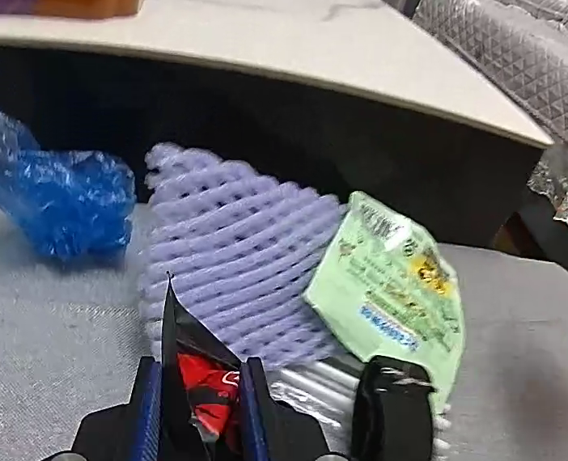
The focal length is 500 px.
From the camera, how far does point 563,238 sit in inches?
34.82

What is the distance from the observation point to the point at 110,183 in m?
0.237

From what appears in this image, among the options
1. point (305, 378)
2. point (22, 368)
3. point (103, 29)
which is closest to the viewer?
point (22, 368)

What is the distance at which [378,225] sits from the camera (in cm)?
28.9

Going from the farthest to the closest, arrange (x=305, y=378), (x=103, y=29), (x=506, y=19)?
(x=506, y=19), (x=103, y=29), (x=305, y=378)

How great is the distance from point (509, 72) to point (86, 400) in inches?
46.70

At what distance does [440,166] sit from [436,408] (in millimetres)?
156

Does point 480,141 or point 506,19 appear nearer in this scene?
point 480,141

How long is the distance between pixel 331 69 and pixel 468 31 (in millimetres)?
1180

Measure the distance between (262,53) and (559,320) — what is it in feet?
0.928

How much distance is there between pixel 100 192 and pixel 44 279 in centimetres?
5.4

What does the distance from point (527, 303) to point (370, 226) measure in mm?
154

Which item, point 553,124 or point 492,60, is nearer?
point 553,124

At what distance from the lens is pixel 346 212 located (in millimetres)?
273

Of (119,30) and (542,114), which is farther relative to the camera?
(542,114)

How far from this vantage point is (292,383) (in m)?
0.222

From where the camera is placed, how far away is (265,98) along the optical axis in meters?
0.270

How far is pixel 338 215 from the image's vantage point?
10.45 inches

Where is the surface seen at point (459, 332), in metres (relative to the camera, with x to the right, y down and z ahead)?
(0.102, 0.057, 0.268)

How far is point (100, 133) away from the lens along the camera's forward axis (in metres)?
0.265

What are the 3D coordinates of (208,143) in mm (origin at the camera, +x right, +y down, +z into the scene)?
(-43, -50, 281)

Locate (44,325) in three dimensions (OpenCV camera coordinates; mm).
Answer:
(-110, 44, 209)

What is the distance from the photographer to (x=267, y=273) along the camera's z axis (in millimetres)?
223
